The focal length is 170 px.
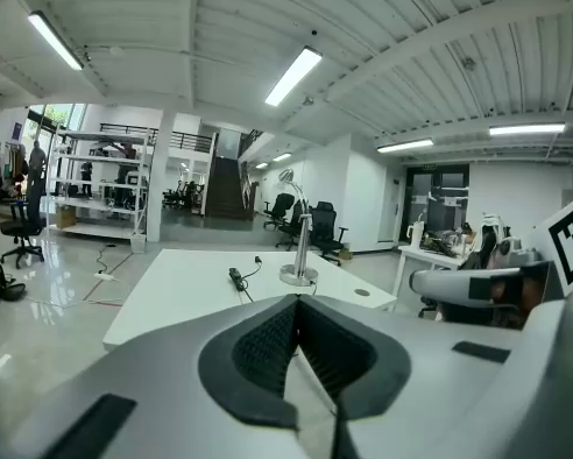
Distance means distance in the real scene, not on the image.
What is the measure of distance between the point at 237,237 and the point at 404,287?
10.781 ft

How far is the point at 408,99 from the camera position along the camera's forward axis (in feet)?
6.052

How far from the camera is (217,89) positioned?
232.5 centimetres

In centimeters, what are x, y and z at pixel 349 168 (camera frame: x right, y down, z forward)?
(135.3, -129.3, 345.1)

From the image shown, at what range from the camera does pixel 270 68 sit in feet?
5.818

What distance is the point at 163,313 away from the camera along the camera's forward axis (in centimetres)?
36.7

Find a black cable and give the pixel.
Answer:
(235, 280)

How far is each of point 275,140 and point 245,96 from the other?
1755 mm

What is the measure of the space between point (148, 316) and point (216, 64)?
289.7 cm

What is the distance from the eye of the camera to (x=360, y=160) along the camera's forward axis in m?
3.542

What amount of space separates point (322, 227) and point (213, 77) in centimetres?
311.0

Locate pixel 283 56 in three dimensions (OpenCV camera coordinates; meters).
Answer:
(-0.059, -2.077, 1.541)

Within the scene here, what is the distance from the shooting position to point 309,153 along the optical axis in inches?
180.78

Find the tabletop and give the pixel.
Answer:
(170, 294)

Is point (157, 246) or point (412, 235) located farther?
point (157, 246)

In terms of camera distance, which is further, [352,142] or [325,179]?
[325,179]

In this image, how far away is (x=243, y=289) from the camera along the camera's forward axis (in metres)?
0.530

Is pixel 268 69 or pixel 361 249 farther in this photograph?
pixel 361 249

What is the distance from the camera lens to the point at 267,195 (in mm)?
6573
